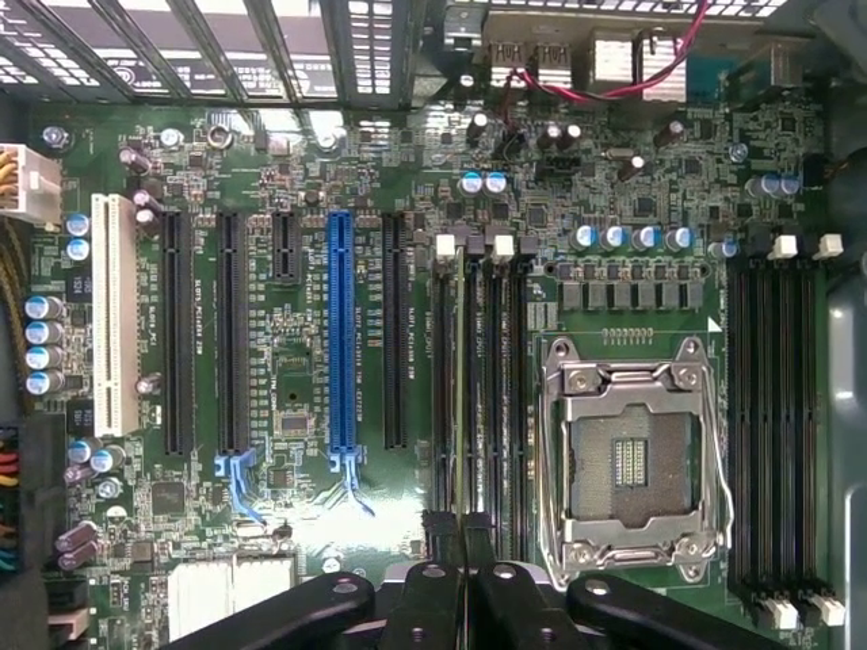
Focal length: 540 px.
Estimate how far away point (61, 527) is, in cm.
19.4
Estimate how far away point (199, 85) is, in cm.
19.2
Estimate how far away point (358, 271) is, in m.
0.210
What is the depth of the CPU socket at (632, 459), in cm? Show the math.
Physical size ≈ 8.3 cm
Opposite edges: (629, 362), (637, 565)
Apparent size = √((637 - 629)² + (565 - 362)²) = 203 px
Distance = focal length × physical size / apparent size = 540 × 8.3 / 203 = 22.1 cm
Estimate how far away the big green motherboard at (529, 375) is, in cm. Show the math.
Physical size ≈ 31.0 cm
Opposite edges: (49, 381), (822, 372)
Apparent size = √((822 - 49)² + (381 - 372)²) = 773 px
Distance = focal length × physical size / apparent size = 540 × 31.0 / 773 = 21.7 cm
